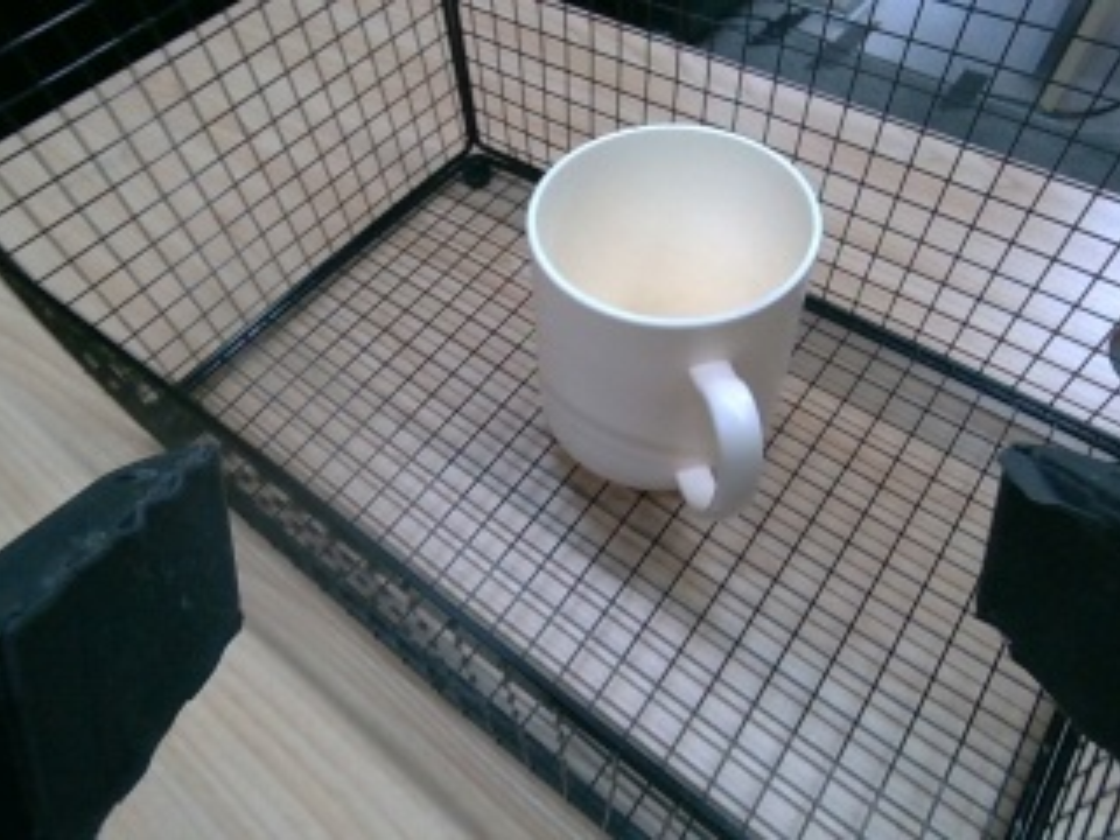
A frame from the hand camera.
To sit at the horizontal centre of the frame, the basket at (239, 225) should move right.
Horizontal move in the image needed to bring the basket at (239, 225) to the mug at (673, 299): right.
